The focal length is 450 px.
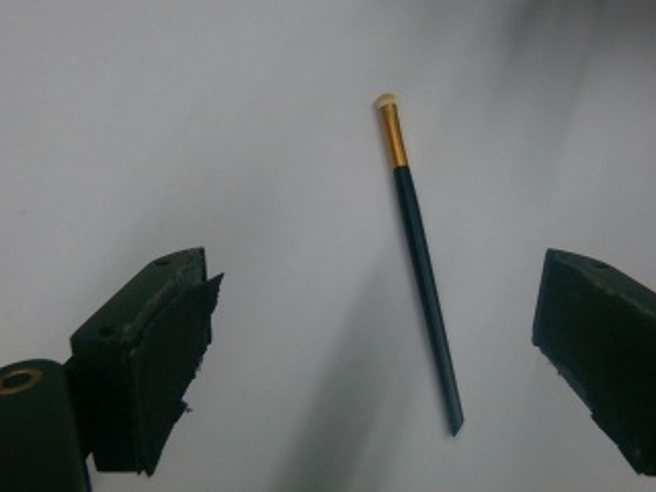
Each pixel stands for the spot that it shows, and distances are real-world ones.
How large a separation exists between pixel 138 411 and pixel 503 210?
0.18 m

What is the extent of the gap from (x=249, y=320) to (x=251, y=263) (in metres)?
0.02

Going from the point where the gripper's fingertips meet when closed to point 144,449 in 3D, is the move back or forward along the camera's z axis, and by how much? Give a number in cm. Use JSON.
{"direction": "back", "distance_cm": 4.4}

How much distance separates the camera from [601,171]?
8.33 inches

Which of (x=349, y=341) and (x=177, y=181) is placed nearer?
(x=349, y=341)

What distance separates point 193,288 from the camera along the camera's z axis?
89mm

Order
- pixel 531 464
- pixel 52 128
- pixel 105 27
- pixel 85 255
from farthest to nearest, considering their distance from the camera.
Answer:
pixel 105 27 → pixel 52 128 → pixel 85 255 → pixel 531 464

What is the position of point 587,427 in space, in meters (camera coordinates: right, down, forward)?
(0.097, 0.068, 0.163)

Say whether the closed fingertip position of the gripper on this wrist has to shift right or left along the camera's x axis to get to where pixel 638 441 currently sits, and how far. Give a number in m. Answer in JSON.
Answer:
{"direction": "right", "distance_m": 0.039}

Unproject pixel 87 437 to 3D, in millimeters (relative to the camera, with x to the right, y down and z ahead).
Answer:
(-37, 29, 68)

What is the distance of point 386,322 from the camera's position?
177 mm

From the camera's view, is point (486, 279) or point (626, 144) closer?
point (486, 279)

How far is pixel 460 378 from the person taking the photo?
0.17 meters

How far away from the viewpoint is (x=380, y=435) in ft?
0.52

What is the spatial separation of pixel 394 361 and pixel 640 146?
0.552 ft

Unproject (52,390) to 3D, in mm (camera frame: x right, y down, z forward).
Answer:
(-38, 20, 61)

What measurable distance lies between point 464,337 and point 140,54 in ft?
0.70

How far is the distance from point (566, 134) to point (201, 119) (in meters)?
0.18

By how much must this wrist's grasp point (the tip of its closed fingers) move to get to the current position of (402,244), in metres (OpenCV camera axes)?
(0.021, -0.008, 0.078)

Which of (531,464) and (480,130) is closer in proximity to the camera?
(531,464)

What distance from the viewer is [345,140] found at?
0.21 metres

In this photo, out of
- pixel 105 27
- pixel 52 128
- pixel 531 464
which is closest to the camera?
pixel 531 464

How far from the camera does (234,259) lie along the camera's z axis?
186 millimetres

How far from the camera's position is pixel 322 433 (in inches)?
6.26

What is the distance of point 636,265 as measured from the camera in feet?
0.63

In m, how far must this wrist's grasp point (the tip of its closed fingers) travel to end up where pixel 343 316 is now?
0.07

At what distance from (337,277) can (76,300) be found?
0.340 ft
